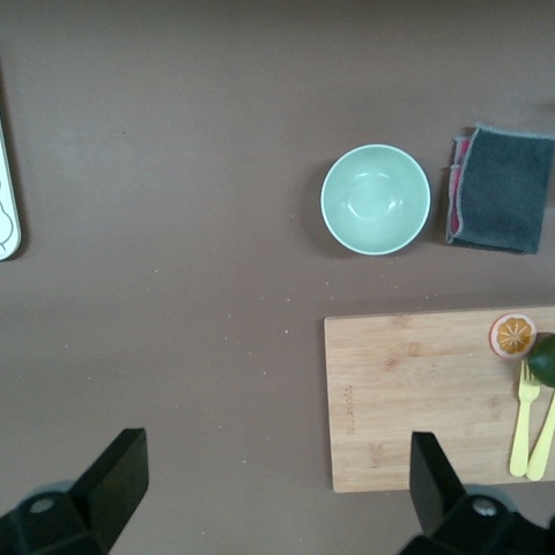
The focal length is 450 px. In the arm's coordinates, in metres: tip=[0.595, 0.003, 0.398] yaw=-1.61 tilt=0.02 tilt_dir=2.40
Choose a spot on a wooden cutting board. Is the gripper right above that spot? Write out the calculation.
Wooden cutting board: at (406, 372)
Going straight down, the gripper lands at: (306, 284)
Offset right in the image ≈ 0.125 m
Offset up in the image ≈ -0.112 m
Image right, in the arm's axes = (cos(yaw), sin(yaw)) = (cos(-1.61), sin(-1.61)) = (-0.039, -0.999)
Image up, in the arm's axes = (-sin(yaw), cos(yaw)) = (0.999, -0.039)
Move = offset right · image right + offset up · image up = 0.125 · (-0.039, -0.999) + (-0.112) · (0.999, -0.039) = (-0.117, -0.121) m
Goal = tip + move = (0.595, 0.003) + (-0.117, -0.121) = (0.478, -0.118) m
Distance to move = √((-0.117)² + (-0.121)²) = 0.168 m
Lined up (within 0.02 m)? 0.168 ≥ 0.02, so no
